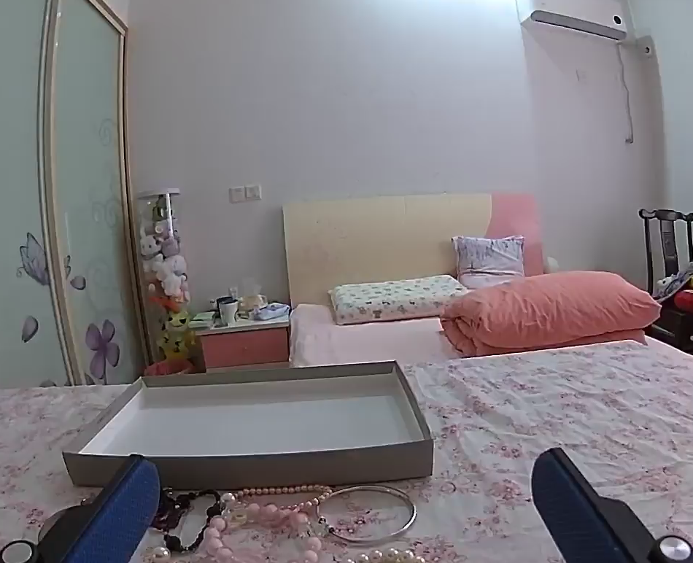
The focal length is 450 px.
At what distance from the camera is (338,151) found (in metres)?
2.43

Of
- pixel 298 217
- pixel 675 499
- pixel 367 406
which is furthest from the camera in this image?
pixel 298 217

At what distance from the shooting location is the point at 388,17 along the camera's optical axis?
92.83 inches

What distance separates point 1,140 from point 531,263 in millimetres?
2648

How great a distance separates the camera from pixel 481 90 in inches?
97.03

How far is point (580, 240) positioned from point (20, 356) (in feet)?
9.89

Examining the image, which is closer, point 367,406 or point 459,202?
point 367,406

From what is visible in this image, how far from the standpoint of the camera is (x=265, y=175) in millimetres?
2405

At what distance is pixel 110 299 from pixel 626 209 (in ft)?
10.49

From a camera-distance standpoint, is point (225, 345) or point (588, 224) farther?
point (588, 224)

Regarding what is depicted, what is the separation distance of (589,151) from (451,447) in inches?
112.23

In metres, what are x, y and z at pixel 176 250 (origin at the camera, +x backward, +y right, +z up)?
(-2.225, -0.877, 0.173)

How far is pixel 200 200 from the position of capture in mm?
2382

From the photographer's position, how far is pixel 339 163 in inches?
96.05

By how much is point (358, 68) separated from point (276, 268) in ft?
4.06

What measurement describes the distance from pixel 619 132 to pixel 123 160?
3.15 metres

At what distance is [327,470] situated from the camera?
0.32 m

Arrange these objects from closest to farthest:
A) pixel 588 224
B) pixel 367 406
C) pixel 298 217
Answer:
1. pixel 367 406
2. pixel 298 217
3. pixel 588 224

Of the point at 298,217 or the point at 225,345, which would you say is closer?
the point at 225,345

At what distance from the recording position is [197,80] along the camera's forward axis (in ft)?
7.54

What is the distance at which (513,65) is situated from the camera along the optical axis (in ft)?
8.08

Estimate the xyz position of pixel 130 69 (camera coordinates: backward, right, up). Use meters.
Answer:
(-2.238, -1.259, 1.285)

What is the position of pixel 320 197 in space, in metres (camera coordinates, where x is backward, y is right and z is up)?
(-2.448, -0.141, 0.464)
